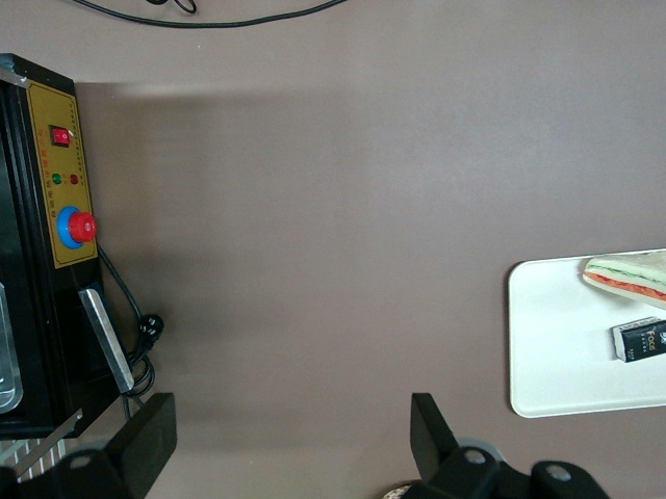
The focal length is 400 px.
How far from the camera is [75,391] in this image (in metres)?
0.484

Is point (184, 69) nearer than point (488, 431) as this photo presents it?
Yes

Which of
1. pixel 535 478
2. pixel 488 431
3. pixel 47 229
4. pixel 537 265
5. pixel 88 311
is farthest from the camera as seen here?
pixel 488 431

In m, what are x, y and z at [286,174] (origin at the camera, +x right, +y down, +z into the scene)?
(-0.070, -0.115, 0.572)

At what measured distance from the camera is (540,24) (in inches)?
21.90

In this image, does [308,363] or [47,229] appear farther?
[308,363]

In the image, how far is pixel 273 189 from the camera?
57.4cm

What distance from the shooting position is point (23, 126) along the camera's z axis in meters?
0.426

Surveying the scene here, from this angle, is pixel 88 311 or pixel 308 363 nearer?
pixel 88 311

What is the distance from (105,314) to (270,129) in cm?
32.7

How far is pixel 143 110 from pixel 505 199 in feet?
1.727

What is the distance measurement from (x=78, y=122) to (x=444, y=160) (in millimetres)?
500

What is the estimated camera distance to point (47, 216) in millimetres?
451

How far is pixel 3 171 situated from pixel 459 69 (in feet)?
1.793

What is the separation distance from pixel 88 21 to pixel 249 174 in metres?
0.283

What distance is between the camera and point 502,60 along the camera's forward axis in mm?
560

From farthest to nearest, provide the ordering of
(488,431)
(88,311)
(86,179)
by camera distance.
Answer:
(488,431) > (86,179) > (88,311)

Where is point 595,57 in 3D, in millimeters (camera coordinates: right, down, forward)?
(367, -279, 566)

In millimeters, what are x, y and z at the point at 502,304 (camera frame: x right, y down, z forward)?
(254, 75, 614)

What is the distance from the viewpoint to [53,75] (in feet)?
1.578

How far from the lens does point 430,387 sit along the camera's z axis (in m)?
0.637

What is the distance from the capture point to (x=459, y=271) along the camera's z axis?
1.980 ft

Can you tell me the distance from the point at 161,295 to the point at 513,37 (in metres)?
0.618
